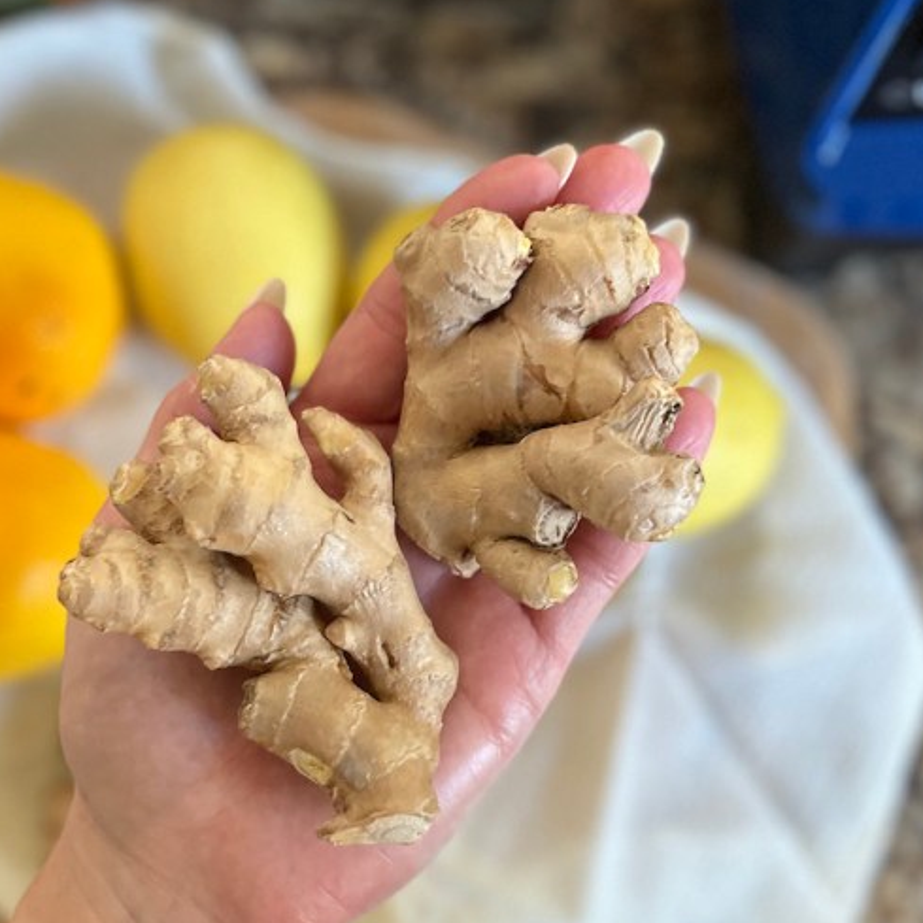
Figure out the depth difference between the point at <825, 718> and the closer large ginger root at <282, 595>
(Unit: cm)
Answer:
16.0 cm
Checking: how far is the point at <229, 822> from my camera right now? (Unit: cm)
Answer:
44.6 cm
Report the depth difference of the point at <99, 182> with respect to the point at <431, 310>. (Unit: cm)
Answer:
19.5 cm
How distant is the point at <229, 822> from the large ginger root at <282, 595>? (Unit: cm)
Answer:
6.2 cm
